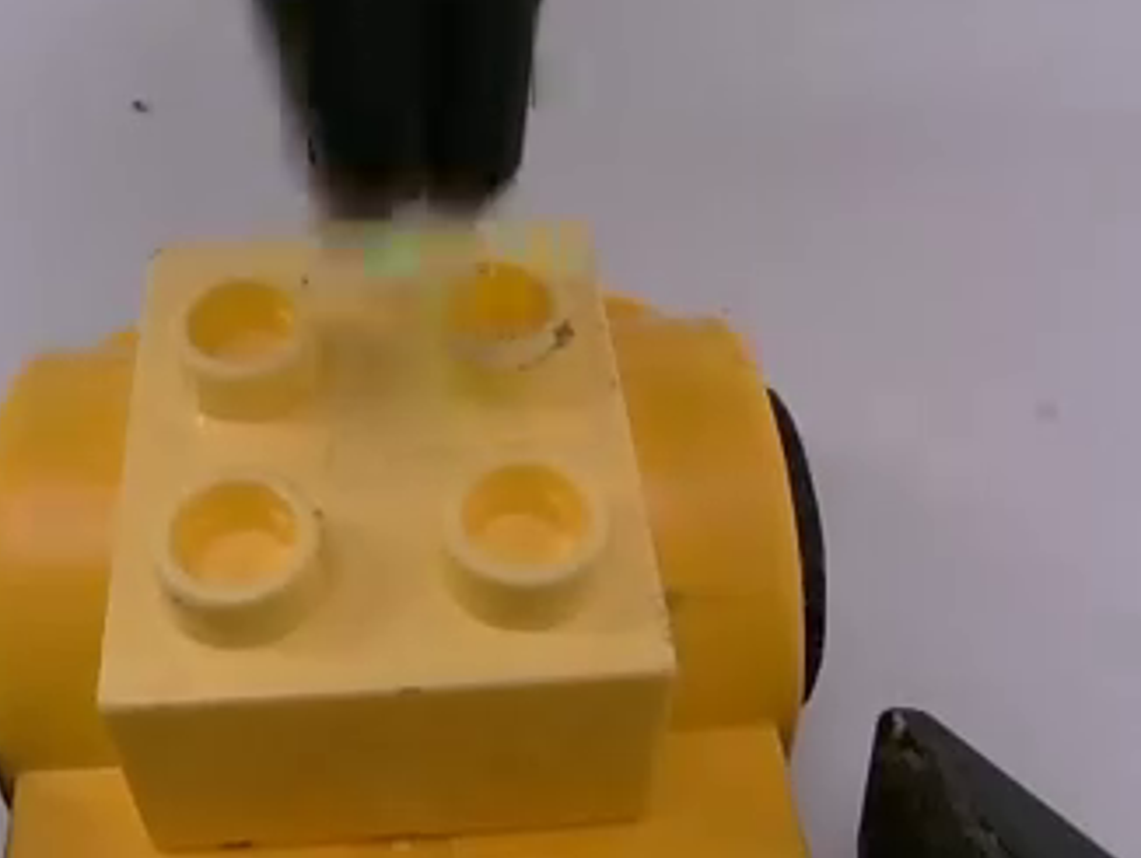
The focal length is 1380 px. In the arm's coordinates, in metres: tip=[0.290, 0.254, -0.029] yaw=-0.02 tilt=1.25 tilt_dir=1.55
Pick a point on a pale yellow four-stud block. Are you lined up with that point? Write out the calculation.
Pale yellow four-stud block: at (390, 761)
Where the gripper would land if lowered straight down: (434, 796)
Error right in the image: about -0.002 m
Error up in the image: about -0.006 m (measured in the arm's xy plane; from this camera angle, the point appears above the landing spot)
Image right, in the arm's axes = (cos(yaw), sin(yaw)) = (cos(-0.02), sin(-0.02)) = (1.000, -0.020)
Image up, in the arm's axes = (-sin(yaw), cos(yaw)) = (0.020, 1.000)
Move = error right * image right + error up * image up = -0.002 * (1.000, -0.020) + (-0.006) * (0.020, 1.000) = (-0.002, -0.006) m
Goal = tip + move = (0.290, 0.254) + (-0.002, -0.006) = (0.288, 0.248) m
Distance to move = sqrt((-0.002)^2 + (-0.006)^2) = 0.006 m
Lined up (within 0.02 m)? 0.006 < 0.02, so yes
